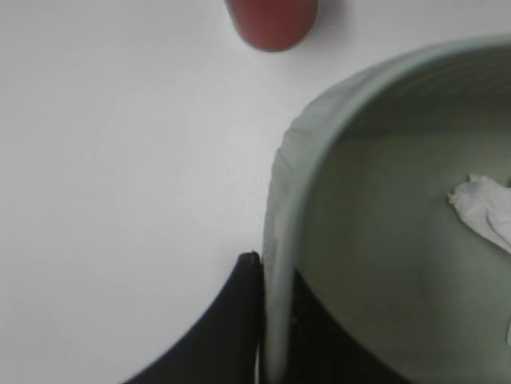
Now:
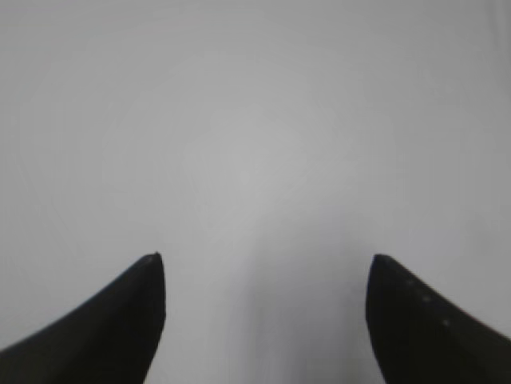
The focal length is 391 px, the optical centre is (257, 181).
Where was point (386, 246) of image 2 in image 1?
out of view
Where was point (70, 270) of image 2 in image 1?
out of view
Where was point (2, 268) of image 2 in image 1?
out of view
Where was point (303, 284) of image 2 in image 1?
out of view
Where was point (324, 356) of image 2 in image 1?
out of view
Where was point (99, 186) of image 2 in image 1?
out of view
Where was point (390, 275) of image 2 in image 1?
on the gripper
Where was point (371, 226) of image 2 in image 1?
out of view
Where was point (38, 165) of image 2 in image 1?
out of view
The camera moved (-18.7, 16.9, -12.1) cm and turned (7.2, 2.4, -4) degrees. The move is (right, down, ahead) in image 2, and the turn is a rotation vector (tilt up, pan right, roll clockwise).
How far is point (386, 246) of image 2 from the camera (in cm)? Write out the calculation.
Match in image 1: out of view, so can't triangulate
Depth ~ 32.5 cm
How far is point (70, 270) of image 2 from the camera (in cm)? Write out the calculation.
Match in image 1: out of view, so can't triangulate
Depth ~ 33.4 cm
